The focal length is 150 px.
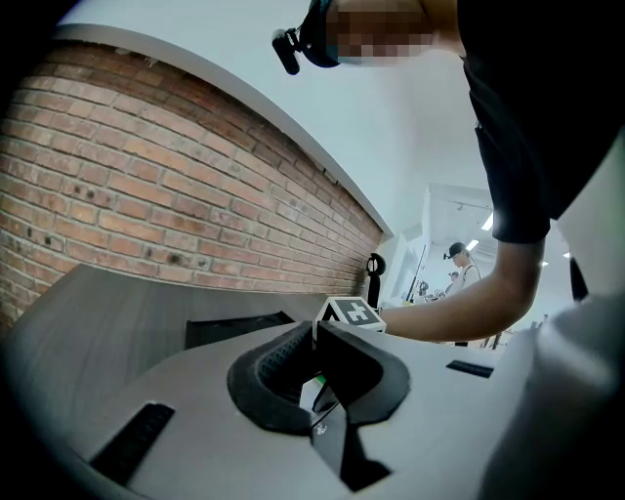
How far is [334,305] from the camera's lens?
0.645 ft

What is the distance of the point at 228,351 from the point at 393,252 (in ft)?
5.003

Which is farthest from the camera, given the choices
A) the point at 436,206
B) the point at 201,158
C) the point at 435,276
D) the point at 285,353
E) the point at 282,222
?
the point at 435,276

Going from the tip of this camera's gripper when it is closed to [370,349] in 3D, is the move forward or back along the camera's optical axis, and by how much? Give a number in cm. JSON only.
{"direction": "back", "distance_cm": 4.4}

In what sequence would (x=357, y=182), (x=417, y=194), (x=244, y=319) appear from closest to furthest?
1. (x=244, y=319)
2. (x=357, y=182)
3. (x=417, y=194)

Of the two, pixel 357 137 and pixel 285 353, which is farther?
pixel 357 137

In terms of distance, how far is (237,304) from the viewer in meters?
0.474

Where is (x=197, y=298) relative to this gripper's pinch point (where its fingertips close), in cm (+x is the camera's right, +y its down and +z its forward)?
(-38.6, 10.8, 28.4)

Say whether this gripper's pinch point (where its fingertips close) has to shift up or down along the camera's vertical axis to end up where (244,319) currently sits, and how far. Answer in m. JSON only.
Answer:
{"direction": "down", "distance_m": 0.109}

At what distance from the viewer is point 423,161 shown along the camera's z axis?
53.46 inches

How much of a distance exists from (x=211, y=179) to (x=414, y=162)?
79.41 inches

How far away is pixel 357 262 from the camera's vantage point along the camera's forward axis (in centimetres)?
123.8

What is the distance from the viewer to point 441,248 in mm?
3701

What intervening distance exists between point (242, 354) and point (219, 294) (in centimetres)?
53.6

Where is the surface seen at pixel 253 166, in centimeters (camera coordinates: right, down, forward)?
(-22.9, -31.3, 49.4)

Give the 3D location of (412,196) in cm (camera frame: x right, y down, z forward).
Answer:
(103.4, -54.7, 133.0)

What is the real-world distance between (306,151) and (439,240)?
218.53 inches

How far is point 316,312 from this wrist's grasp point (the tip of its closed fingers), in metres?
0.603

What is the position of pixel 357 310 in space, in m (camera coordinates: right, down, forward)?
(0.063, 0.087, 0.196)

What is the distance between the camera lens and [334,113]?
0.508m

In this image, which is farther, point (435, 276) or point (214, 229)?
point (435, 276)

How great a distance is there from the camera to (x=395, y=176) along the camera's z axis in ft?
3.538

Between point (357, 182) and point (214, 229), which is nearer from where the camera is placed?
point (214, 229)

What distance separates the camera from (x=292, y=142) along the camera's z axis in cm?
56.6

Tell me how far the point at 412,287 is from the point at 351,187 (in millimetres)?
2083

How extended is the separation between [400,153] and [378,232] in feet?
2.586

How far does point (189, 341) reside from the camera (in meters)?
0.175
